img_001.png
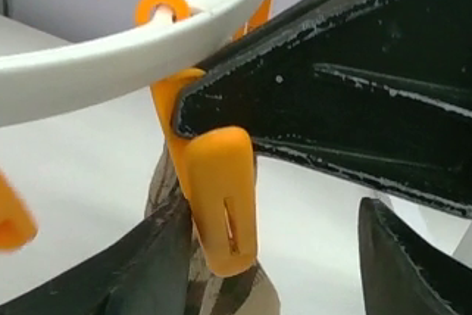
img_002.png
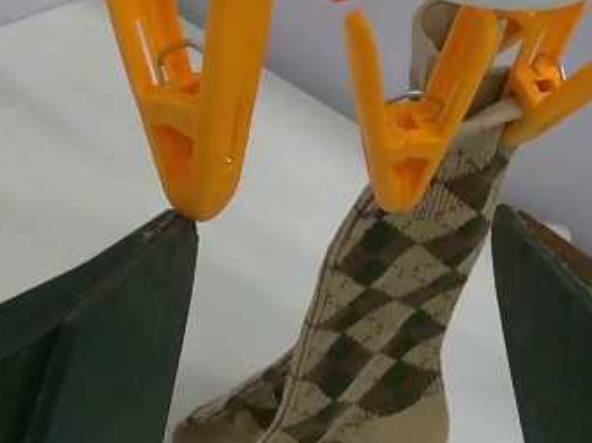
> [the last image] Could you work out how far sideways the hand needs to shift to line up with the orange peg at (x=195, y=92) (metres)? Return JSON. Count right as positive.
{"right_m": -0.027}
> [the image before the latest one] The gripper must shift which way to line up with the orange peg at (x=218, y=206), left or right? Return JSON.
{"value": "left"}
